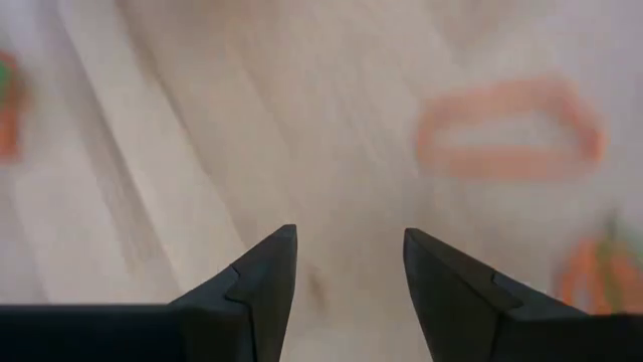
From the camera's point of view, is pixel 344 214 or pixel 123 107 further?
pixel 123 107

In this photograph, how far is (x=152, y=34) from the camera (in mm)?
196

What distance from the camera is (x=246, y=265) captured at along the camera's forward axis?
7.3 centimetres

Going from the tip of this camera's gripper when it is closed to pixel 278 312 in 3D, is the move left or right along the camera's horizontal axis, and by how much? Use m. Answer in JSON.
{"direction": "left", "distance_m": 0.021}

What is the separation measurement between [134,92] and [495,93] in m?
0.200

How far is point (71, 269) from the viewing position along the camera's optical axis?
0.663ft

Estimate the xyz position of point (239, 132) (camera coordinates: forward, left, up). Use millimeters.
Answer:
(176, 45, 27)

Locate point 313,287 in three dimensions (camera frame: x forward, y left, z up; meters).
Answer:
(0.160, 0.004, -0.051)

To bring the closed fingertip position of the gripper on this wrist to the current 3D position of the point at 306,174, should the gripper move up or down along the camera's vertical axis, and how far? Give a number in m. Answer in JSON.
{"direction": "up", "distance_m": 0.022}

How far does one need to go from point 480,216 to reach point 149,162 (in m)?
0.180

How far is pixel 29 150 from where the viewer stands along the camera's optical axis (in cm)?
21.8

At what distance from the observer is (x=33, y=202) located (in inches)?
8.43

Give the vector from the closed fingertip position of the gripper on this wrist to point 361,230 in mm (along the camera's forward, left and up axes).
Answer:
(46, -8, -5)

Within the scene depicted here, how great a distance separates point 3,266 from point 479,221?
11.69 inches

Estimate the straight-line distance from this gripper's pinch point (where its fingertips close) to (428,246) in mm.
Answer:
28

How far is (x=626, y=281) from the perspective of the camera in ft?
0.411

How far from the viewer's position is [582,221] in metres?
0.131

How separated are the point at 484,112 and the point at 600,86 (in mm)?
44

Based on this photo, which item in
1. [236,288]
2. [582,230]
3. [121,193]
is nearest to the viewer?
[236,288]

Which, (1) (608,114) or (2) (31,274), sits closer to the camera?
(1) (608,114)

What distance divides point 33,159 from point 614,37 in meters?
0.328

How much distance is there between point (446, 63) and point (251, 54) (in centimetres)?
10.1

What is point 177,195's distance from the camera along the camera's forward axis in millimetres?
184

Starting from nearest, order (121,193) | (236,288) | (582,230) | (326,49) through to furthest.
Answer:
(236,288)
(582,230)
(326,49)
(121,193)

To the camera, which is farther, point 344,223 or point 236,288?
point 344,223

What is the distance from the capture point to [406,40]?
6.10 inches

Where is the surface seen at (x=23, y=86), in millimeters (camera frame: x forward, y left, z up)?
(223, 206, 66)
